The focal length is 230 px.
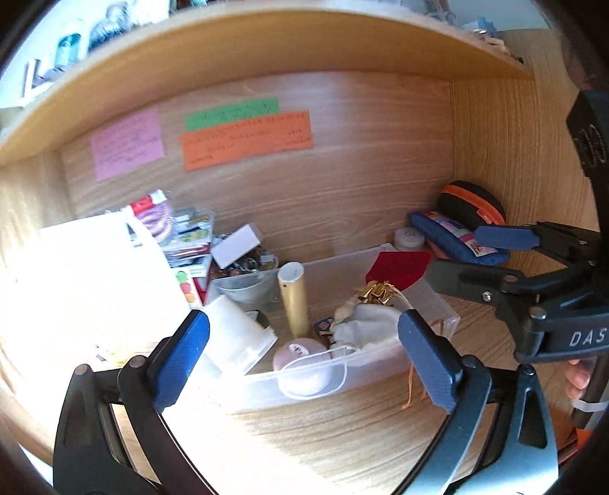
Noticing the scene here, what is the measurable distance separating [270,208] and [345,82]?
0.788ft

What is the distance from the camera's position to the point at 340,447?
0.16m

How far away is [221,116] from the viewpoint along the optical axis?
0.28m

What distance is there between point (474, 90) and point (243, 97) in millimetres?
401

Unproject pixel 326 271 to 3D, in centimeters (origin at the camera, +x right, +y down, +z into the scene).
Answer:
(2.8, 2.2, 31.0)

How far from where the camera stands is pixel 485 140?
0.29 meters

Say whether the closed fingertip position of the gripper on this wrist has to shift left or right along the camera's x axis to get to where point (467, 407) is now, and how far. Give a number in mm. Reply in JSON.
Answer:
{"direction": "right", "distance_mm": 47}

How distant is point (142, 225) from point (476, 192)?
1.573ft

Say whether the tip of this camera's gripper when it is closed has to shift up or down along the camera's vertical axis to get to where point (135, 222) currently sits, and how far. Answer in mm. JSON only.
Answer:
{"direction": "up", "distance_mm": 67}

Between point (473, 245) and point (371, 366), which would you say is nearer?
point (371, 366)

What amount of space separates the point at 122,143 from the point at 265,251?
0.967 ft

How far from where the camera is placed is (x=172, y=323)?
0.28 metres

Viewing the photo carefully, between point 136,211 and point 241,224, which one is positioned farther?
point 241,224

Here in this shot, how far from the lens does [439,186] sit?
0.42 m

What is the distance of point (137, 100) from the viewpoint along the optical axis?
0.19 metres

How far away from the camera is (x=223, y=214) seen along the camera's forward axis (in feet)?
1.15

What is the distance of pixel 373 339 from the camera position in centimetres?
19.7

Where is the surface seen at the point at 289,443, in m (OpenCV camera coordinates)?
(-0.014, 0.174, 0.166)

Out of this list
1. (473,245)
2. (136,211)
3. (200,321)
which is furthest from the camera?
(473,245)

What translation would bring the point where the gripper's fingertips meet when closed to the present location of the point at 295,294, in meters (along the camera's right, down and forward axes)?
(-0.009, 0.004, 0.098)

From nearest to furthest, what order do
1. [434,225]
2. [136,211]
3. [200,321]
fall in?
1. [200,321]
2. [136,211]
3. [434,225]

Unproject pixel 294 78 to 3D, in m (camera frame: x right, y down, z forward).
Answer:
(-0.016, -0.259, 0.276)

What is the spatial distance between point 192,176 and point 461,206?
1.453 ft

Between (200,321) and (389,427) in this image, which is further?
(389,427)

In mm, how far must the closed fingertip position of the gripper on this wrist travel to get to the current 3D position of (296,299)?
102

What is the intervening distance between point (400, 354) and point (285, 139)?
12.44 inches

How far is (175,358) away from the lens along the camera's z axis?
7.3 cm
